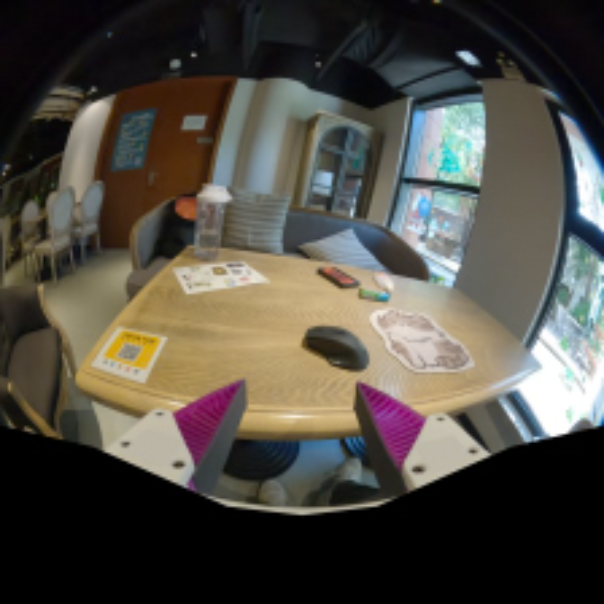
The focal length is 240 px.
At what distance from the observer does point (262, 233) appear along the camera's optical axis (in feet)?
4.93

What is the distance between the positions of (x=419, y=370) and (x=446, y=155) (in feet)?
6.45

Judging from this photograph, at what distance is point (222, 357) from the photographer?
1.083 feet

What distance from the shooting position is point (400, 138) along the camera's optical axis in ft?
5.89

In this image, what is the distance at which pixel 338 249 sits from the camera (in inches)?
60.11

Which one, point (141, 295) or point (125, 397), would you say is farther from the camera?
point (141, 295)

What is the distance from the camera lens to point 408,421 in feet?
0.32

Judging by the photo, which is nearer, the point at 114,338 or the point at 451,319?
the point at 114,338

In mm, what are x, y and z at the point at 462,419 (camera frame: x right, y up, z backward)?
(1022, -755, -1093)

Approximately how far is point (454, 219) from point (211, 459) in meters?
2.02

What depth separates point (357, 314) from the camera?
21.31 inches

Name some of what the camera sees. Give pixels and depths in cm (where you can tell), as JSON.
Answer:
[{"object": "patterned grey-and-white mat", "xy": [419, 338], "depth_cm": 49.2}, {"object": "dark mouse", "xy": [335, 346], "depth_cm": 36.9}, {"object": "clear bottle", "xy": [211, 222]}, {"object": "yellow-and-white card", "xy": [128, 351], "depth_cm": 27.8}, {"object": "round wooden table", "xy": [244, 338], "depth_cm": 38.2}]

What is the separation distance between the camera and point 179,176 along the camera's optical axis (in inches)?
90.22

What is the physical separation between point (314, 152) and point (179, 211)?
159.8 centimetres

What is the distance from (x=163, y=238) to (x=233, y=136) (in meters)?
1.75

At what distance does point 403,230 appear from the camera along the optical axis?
2.17 m

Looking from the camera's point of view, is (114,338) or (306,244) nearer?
(114,338)

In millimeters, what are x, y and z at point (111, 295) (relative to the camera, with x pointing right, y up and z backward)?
(-1736, 54, -1615)
